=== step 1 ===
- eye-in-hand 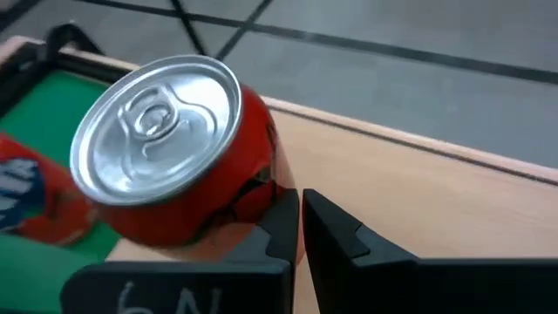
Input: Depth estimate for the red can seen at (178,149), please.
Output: 0.090 meters.
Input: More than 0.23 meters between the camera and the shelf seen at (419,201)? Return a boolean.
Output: False
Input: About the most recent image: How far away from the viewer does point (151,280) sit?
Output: 0.036 meters.
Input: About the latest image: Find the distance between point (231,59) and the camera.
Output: 1.630 meters.
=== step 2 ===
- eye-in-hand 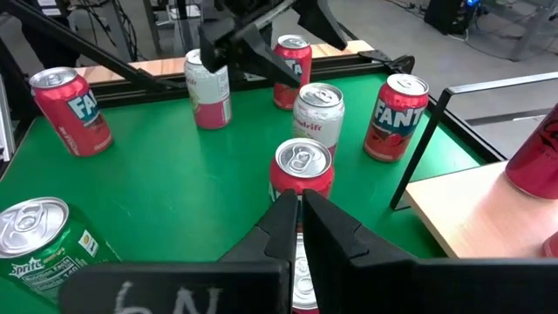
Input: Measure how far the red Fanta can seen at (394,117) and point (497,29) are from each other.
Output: 3.445 meters.
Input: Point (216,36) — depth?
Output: 0.253 meters.
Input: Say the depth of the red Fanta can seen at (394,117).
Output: 0.383 meters.
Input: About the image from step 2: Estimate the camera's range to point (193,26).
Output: 2.355 meters.
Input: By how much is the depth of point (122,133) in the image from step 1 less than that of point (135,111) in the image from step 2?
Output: 0.429 meters.
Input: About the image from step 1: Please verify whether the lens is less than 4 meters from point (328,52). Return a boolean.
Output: True
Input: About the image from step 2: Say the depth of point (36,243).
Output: 0.201 meters.
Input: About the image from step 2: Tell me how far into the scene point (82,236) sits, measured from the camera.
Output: 0.225 meters.
